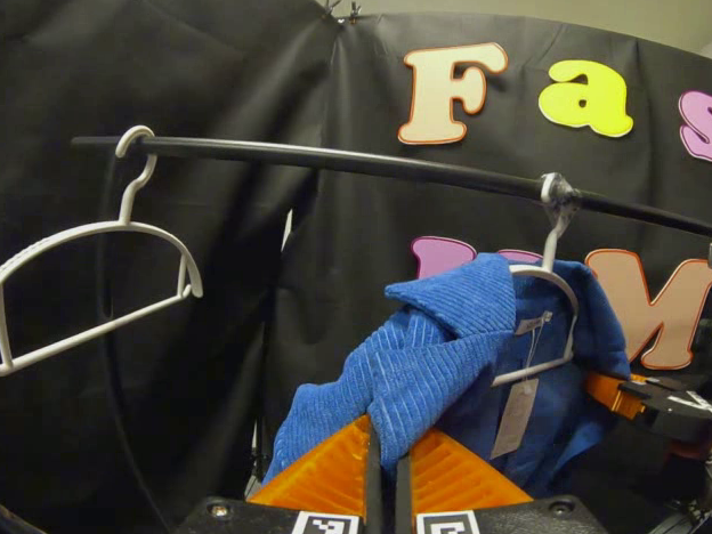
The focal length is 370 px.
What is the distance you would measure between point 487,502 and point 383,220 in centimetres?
80.0

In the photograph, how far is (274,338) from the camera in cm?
95.9

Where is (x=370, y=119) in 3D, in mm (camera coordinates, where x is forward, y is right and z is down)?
(872, 31, -432)

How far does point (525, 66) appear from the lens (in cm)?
70.1

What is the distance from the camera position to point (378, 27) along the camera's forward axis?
89.5cm

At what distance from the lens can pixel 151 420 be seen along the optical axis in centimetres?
63.4

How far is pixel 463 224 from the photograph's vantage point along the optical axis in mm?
766

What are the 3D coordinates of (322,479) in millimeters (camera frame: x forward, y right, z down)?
(94, -12, 74)

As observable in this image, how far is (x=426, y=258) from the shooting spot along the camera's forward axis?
0.807 metres

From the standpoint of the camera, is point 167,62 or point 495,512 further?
point 167,62

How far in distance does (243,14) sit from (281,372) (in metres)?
1.028

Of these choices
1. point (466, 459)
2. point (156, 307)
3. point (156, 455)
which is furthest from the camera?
point (156, 455)

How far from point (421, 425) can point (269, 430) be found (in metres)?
1.025

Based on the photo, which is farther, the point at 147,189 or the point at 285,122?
the point at 285,122

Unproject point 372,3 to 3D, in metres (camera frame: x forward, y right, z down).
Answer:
(0.950, 0.029, -1.026)

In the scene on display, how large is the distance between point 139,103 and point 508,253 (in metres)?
0.788

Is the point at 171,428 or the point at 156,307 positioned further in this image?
the point at 171,428

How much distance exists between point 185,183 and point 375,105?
21.16 inches

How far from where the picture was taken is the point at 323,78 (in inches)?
36.58

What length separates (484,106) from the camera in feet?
2.431

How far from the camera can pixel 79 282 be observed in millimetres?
470

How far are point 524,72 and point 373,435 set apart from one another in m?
0.928

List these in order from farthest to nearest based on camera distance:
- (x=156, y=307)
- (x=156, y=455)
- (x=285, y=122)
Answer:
(x=285, y=122) > (x=156, y=455) > (x=156, y=307)
